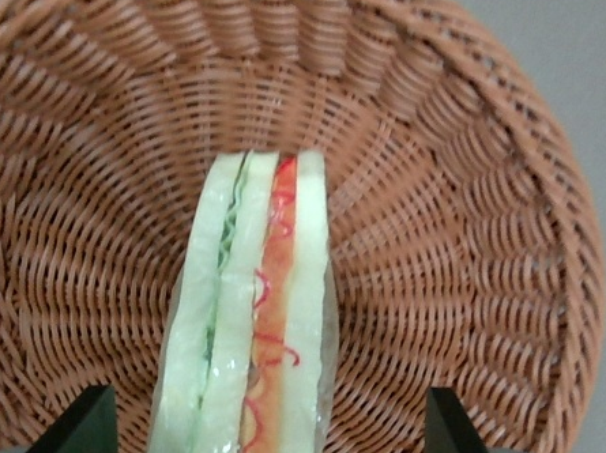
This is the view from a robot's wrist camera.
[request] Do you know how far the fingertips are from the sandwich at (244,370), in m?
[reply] 0.012 metres
